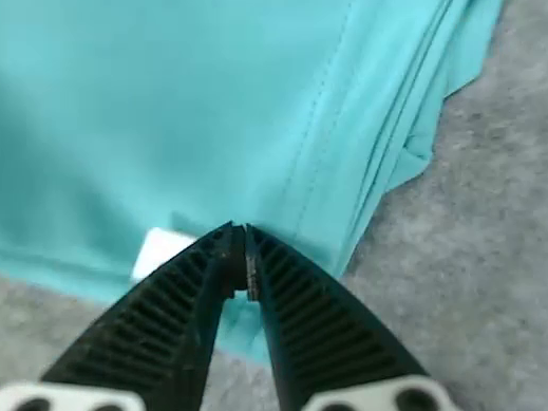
Q: Guess how far pixel (x=486, y=380) is from the lens. Use millimetres. Return JSON.
A: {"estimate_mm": 192}
Q: From the camera, how far is pixel (x=185, y=198) (millimetres)? Return JSON.
A: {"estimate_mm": 153}
Q: What's the distance from my viewpoint to pixel (x=186, y=58) (millimetres)? Return JSON.
A: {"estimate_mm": 131}
Q: Give me the range from the camera to pixel (x=253, y=197). Use millimetres. Return JSON.
A: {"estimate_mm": 148}
Q: How far back from the lens is pixel (x=137, y=86) (millimetres)? Return JSON.
A: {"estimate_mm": 136}
Q: Is pixel (x=216, y=95) nearer than 270 mm to the camera or not? Return JSON.
A: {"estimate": true}
